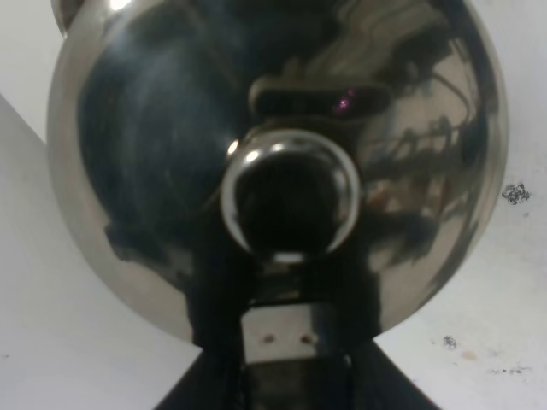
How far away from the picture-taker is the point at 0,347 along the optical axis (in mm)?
386

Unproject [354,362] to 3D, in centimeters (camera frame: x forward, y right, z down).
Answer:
(9.7, 1.4, 2.9)

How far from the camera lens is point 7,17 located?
0.349 meters

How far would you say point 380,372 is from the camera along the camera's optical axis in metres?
0.093

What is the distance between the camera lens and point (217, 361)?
0.096m

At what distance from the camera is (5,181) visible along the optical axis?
39.3 centimetres

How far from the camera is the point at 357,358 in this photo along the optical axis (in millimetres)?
98

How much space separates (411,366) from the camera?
1.037ft

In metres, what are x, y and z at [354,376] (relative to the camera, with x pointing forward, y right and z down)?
(0.095, 0.014, 0.031)

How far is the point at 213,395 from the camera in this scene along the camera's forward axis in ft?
0.280

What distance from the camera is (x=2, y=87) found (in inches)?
15.78
